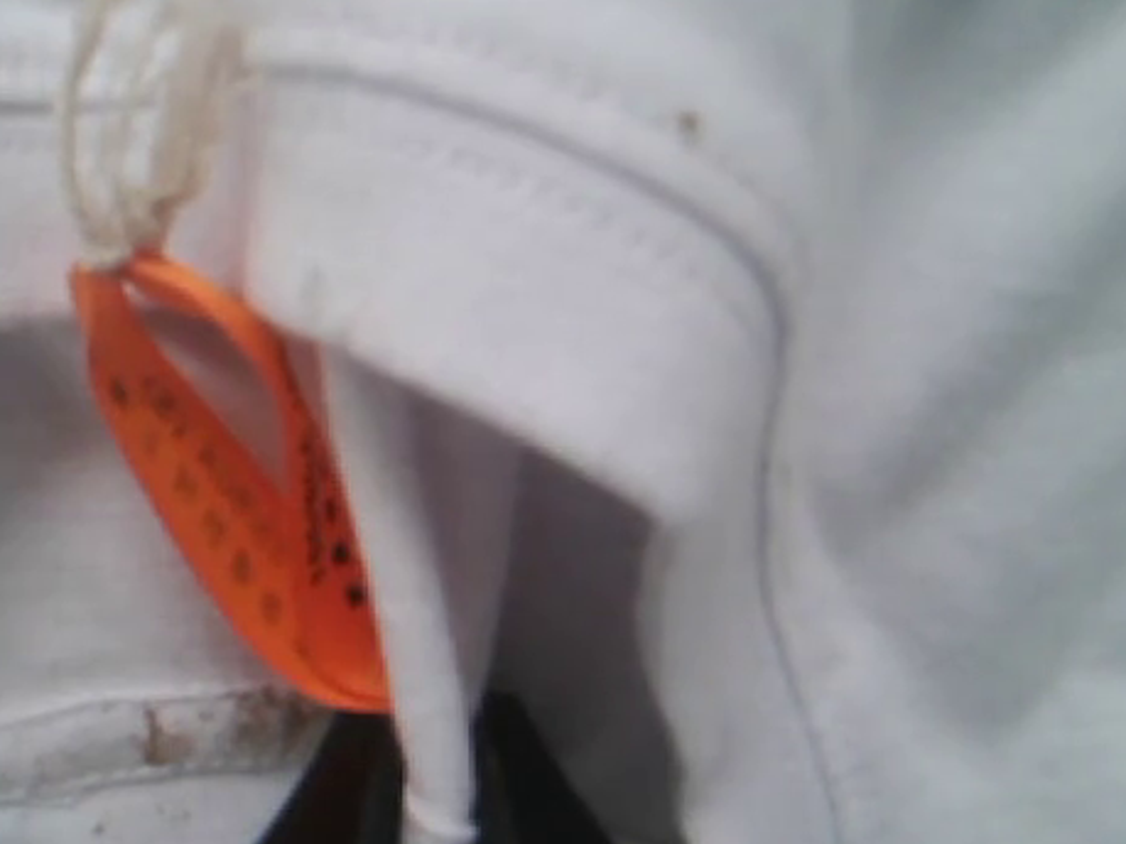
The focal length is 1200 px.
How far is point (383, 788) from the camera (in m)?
0.095
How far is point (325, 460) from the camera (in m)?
0.102
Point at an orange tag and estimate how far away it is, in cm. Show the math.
Position in the image: (268, 543)
Edges: (135, 257), (349, 709)
Size in pixels = √((349 − 135)² + (709 − 257)²) = 500 px
True size ≈ 4.4 cm
Depth = focal length × true size / size in pixels = 1200 × 4.4 / 500 = 10.6 cm
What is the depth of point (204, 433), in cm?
10.9
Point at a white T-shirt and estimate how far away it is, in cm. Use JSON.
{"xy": [791, 506], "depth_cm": 12.1}
